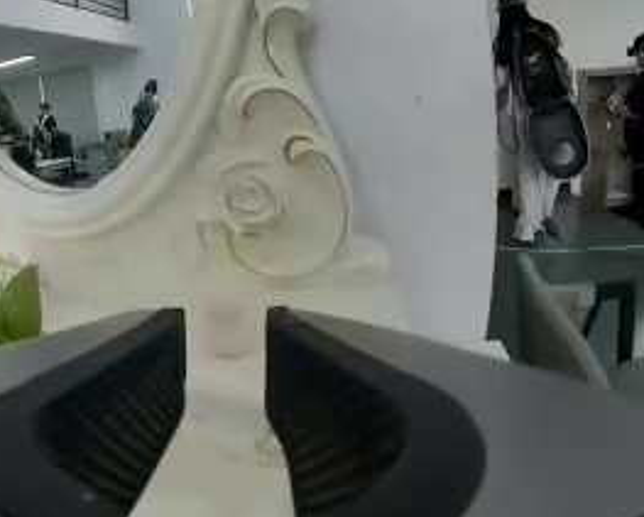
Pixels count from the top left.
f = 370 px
In this picture, how far from the camera is point <309, 356>? Answer in cm. -> 10.0
I need the actual distance from point <153, 182> to point <322, 248>, not the on-screen one. Answer in cm. -> 16.9
Quick sanity check: point <322, 248> more than 65 cm out from the camera? (Y/N) -> N.
Please tell me the depth of point <204, 400> as seen from the camera. Answer in cm. -> 27.6
How much distance separates the camera from point <231, 82>? Answer in cm. -> 28.3
How far from point <238, 280> is point <204, 400>? Answer in cm. -> 12.1
